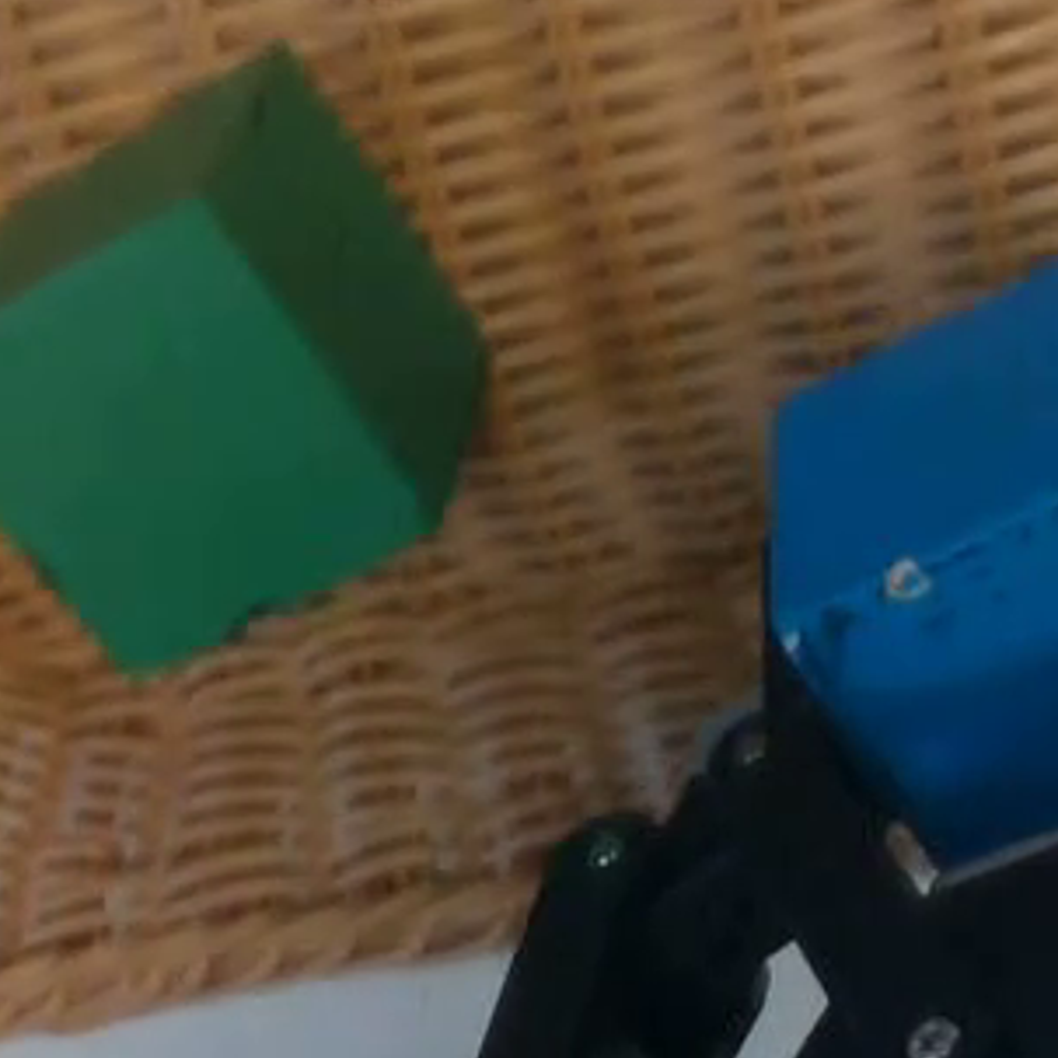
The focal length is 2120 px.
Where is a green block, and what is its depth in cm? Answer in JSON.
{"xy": [204, 364], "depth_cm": 25.6}
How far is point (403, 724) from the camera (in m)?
0.327
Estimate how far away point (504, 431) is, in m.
0.317
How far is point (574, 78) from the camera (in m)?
0.286
